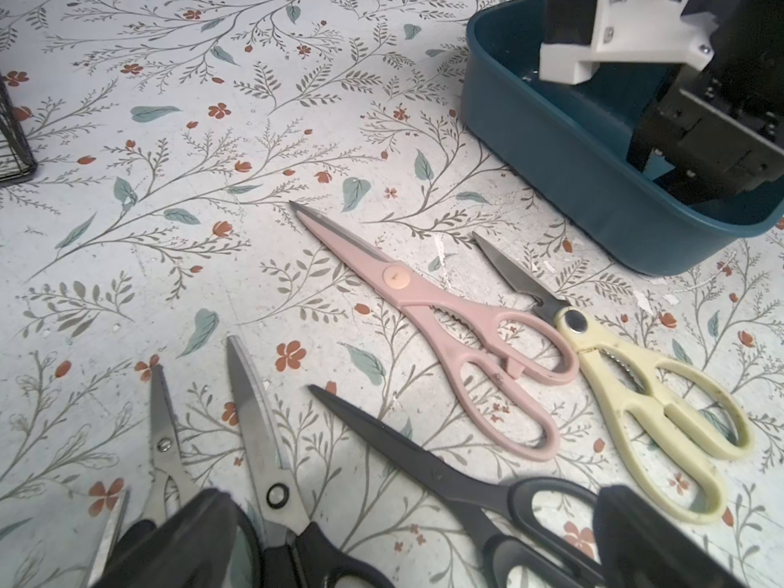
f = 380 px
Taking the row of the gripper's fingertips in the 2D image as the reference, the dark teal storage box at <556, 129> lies above it.
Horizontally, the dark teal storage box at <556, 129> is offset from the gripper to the right.
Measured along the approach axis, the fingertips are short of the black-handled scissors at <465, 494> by 2.3 inches.
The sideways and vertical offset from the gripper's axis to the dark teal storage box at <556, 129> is 3.7 inches right and 2.4 inches up.
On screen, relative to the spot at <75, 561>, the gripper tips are higher.
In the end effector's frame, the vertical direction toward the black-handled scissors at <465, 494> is down.
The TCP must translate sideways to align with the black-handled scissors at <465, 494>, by 1.0 inches right.
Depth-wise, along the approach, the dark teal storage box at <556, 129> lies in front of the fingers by 8.0 inches.
